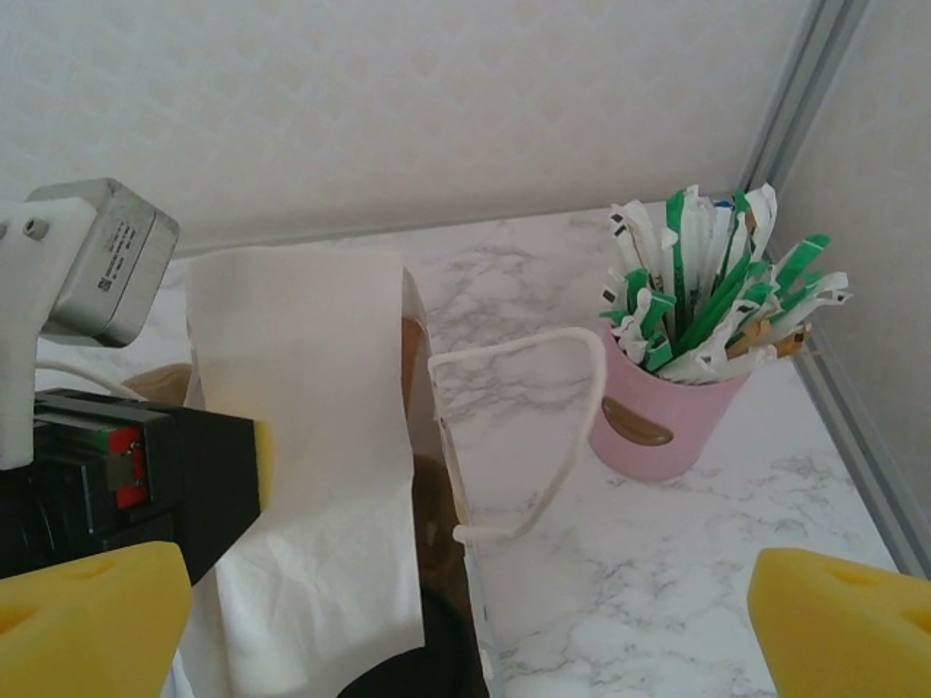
[request] Distance the end effector must still advance to draw level with the pink cup at (655, 425)?
Options: 13 cm | 28 cm | 61 cm
[reply] 28 cm
[request] Please report the left/right offset of the pink cup at (655, 425) from the gripper.
Options: 13 cm to the right | 13 cm to the left
[reply] 13 cm to the right
